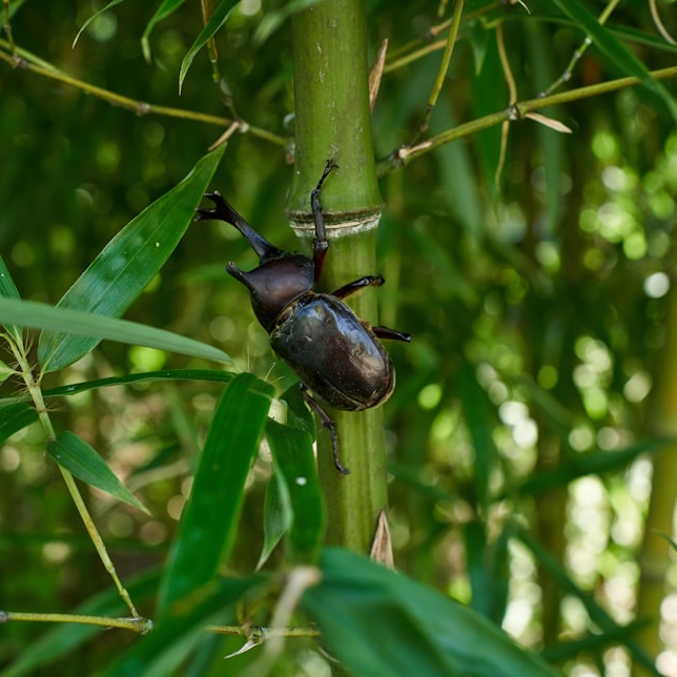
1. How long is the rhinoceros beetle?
0.066 m
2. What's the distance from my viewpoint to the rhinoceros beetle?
0.328 m
